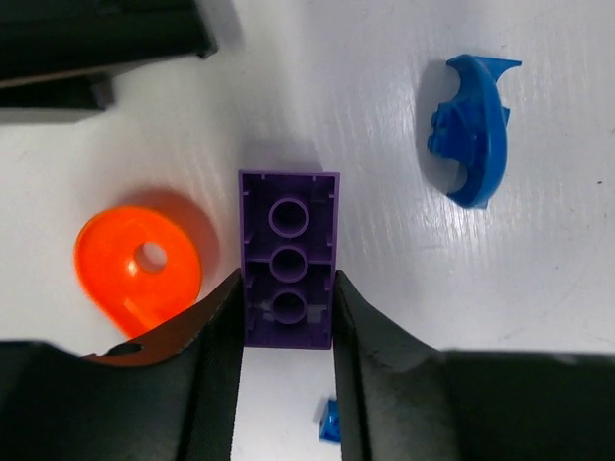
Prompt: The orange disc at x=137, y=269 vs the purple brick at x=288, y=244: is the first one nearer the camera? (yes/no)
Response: no

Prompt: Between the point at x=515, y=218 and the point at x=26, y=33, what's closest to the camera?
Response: the point at x=26, y=33

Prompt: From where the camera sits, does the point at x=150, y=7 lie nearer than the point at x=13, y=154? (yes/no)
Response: yes

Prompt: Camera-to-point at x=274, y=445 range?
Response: approximately 0.186 m

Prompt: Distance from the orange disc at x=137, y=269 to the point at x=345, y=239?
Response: approximately 0.082 m

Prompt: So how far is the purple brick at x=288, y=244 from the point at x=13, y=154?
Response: approximately 0.115 m

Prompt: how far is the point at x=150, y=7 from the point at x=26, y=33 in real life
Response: approximately 0.030 m

